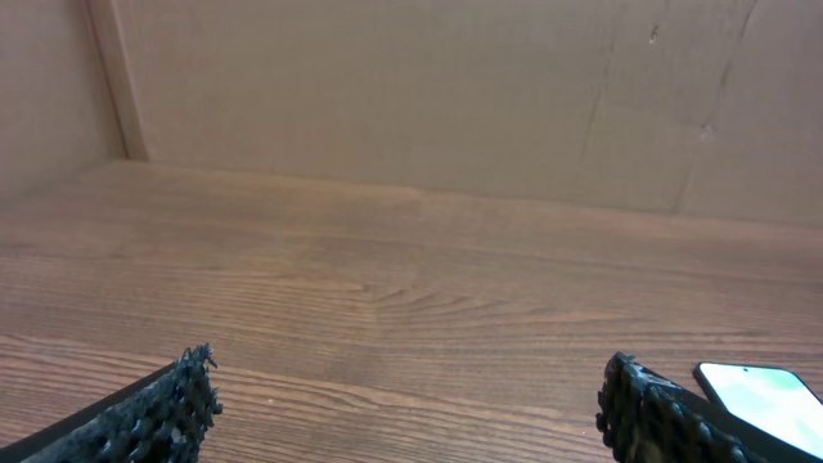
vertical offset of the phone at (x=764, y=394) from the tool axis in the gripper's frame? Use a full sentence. The up/down move of the end effector in its own frame that lines it up with the phone at (x=764, y=394) is 16.6 cm down.
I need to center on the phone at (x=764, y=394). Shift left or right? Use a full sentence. The lateral correction needed for the phone at (x=764, y=394) is to the right.
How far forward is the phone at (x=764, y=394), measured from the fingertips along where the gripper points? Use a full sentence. Along the tool axis, the phone at (x=764, y=394) sits beyond the tool tip by 14.9 cm.
